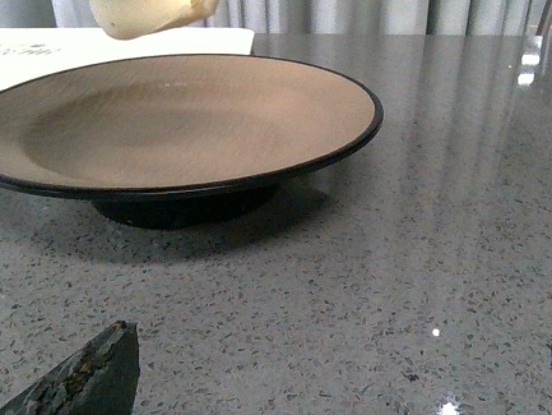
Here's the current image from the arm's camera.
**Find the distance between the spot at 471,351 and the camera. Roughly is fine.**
Roughly 18 cm from the viewpoint.

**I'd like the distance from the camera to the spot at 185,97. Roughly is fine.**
The depth is 36 cm.

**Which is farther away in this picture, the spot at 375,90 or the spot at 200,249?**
The spot at 375,90 is farther.

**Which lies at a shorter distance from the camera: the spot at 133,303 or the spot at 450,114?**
The spot at 133,303.

